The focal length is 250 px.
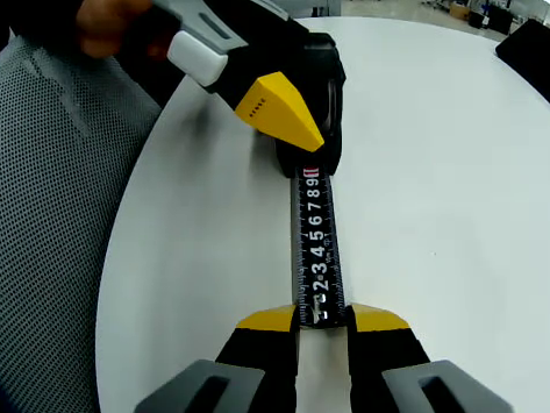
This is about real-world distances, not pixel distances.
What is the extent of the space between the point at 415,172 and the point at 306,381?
0.16m

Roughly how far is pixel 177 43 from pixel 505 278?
0.802ft

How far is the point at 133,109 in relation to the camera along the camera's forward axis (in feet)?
0.80

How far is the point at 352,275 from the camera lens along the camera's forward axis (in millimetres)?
133

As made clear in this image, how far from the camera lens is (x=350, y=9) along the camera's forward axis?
2347 millimetres

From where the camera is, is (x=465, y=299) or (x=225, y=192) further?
(x=225, y=192)

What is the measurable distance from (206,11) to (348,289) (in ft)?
0.60

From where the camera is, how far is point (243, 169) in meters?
0.19

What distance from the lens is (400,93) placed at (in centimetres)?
21.2

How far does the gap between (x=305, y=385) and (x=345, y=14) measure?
3.33 metres

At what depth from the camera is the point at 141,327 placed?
13.4cm

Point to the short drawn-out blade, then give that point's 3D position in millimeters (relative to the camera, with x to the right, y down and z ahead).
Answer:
(318, 236), at (24, 17, 135)

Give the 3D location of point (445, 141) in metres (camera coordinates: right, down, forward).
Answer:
(0.146, -0.056, 0.171)

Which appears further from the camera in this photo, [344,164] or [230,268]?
[344,164]

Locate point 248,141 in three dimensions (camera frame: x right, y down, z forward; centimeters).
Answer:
(-2.4, -5.4, 20.4)

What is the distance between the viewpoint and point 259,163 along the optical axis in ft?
0.62

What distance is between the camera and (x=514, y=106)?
18.5cm

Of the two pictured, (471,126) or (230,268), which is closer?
(230,268)
